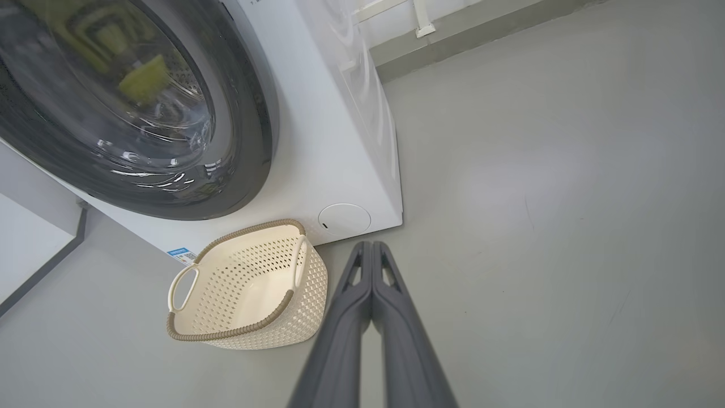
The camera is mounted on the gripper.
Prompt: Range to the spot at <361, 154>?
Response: The camera is 429 millimeters from the spot at <361, 154>.

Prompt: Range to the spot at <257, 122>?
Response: The camera is 349 millimeters from the spot at <257, 122>.

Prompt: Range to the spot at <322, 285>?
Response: The camera is 521 millimeters from the spot at <322, 285>.

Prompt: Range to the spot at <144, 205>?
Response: The camera is 485 millimeters from the spot at <144, 205>.

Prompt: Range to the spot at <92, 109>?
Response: The camera is 397 millimeters from the spot at <92, 109>.

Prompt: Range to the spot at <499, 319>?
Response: The camera is 384 millimeters from the spot at <499, 319>.

